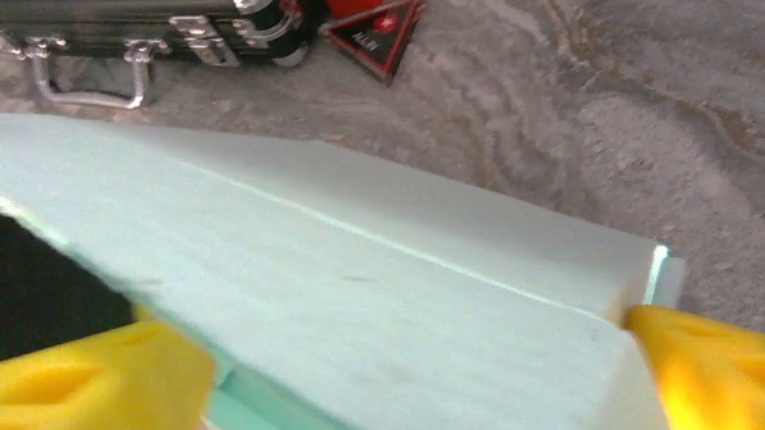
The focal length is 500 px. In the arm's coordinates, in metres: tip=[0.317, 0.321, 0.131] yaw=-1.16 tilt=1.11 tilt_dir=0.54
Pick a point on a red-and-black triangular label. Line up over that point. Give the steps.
Red-and-black triangular label: at (374, 36)
Where the gripper would land: (417, 334)
Error right in the image ≈ -0.046 m
Error up in the image ≈ 0.202 m
Image right, in the arm's axes = (cos(yaw), sin(yaw)) = (cos(-1.16), sin(-1.16)) = (0.399, -0.917)
Image up, in the arm's axes = (-sin(yaw), cos(yaw)) = (0.917, 0.399)
Move = error right × image right + error up × image up = -0.046 × (0.399, -0.917) + 0.202 × (0.917, 0.399) = (0.167, 0.123) m
Goal = tip + move = (0.317, 0.321) + (0.167, 0.123) = (0.484, 0.444) m
Distance to move = √(0.167² + 0.123²) = 0.207 m
Lined up to begin with (within 0.02 m)? 0.207 ≥ 0.02, so no
